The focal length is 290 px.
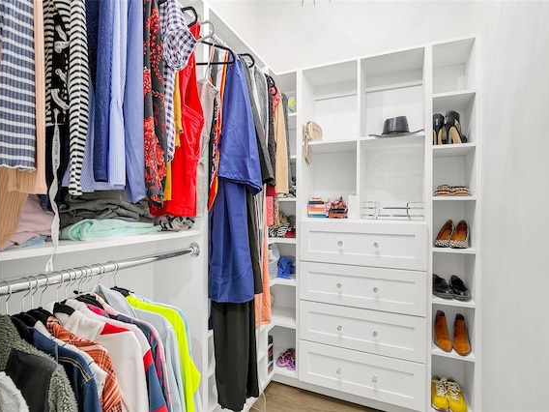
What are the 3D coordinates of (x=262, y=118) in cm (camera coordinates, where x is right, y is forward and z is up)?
(-6, 150, 46)

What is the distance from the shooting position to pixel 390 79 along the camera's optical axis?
6.67 feet

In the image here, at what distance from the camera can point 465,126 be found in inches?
73.0

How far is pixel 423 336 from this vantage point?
1.59 metres

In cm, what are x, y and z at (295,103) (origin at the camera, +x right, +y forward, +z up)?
(16, 217, 78)

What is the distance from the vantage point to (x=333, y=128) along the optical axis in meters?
2.23

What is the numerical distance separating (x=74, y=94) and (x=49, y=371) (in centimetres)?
55

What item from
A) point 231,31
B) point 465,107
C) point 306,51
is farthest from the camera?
point 306,51

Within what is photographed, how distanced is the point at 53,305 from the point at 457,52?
91.2 inches

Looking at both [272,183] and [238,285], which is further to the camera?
[272,183]

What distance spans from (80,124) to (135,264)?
471 millimetres

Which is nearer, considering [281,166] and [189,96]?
[189,96]

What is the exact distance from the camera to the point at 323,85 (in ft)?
7.34

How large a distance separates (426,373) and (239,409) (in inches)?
42.1

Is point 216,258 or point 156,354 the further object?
point 216,258

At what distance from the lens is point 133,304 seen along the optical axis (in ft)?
3.12

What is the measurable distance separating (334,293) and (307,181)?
0.79 meters

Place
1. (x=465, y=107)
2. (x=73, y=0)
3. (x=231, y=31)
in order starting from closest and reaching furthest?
1. (x=73, y=0)
2. (x=231, y=31)
3. (x=465, y=107)

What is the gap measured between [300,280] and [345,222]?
502 millimetres

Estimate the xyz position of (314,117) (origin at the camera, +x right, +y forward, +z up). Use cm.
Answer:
(32, 228, 71)

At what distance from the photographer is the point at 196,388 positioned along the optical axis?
3.00ft

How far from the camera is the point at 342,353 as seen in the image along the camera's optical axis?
1755 millimetres

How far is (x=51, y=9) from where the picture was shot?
0.62 m
